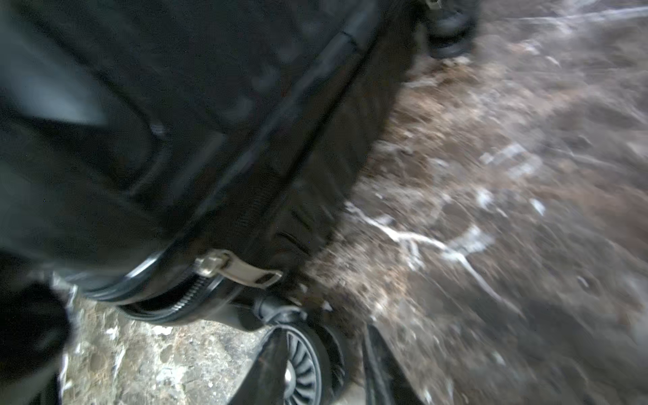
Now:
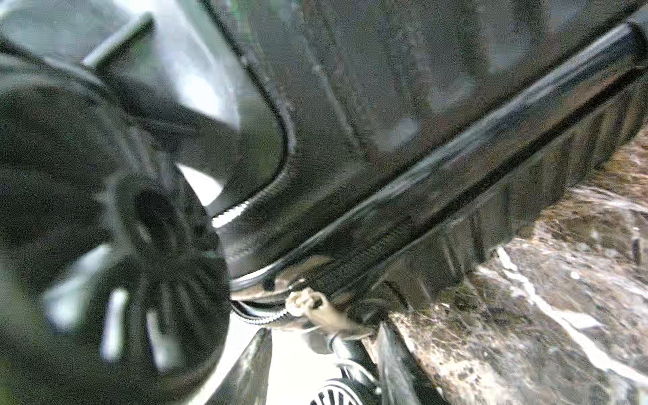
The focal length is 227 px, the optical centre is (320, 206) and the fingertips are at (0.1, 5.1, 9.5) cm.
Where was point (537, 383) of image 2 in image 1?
[373, 265]
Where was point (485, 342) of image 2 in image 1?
[345, 258]
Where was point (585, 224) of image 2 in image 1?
[380, 164]
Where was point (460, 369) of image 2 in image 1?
[336, 282]
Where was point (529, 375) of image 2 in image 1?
[369, 263]
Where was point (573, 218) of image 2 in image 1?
[374, 163]
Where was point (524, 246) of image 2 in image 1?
[354, 188]
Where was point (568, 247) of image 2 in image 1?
[374, 181]
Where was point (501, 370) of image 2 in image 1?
[356, 269]
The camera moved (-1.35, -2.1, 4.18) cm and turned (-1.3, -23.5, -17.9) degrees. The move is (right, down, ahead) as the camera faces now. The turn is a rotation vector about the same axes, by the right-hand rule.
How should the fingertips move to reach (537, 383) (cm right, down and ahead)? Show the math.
Match in image 1: (373, 265)
Lens distortion: small
Without the rotation = (373, 265) rotated by (1.3, 23.5, 17.9) degrees = (460, 302)
Shift in y = 302 - 383 = -81 px
Pixels from centre = 302 - 206 = 96 px
Depth = (focal length * move down - pixels from centre * move ahead) / shift = (227 * (-2.1) - 96 * 4.18) / (-81) = (-476.7 - 401.28) / (-81) = -877.98 / (-81) = 10.8 cm
Right of the camera ≈ 10.4 cm
Down from the camera ≈ 7.9 cm
Offset = (right, down, depth) - fingertips = (10.4, 7.9, 10.8) - (0.1, 5.1, 9.5) = (10.3, 2.8, 1.3) cm
Would the fingertips close on that exact spot? no
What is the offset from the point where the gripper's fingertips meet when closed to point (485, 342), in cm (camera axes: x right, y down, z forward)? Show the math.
Match in image 1: (345, 258)
Lens distortion: small
Without the rotation = (345, 258) rotated by (1.3, 23.5, 17.9) degrees = (428, 280)
Shift in y = 280 - 342 = -62 px
Pixels from centre = 280 - 206 = 74 px
Depth = (focal length * move down - pixels from centre * move ahead) / shift = (227 * (-2.1) - 74 * 4.18) / (-62) = (-476.7 - 309.32) / (-62) = -786.02 / (-62) = 12.7 cm
Right of the camera ≈ 9.2 cm
Down from the camera ≈ 7.1 cm
Offset = (right, down, depth) - fingertips = (9.2, 7.1, 12.7) - (0.1, 5.1, 9.5) = (9.1, 2.0, 3.2) cm
Would the fingertips close on that exact spot? no
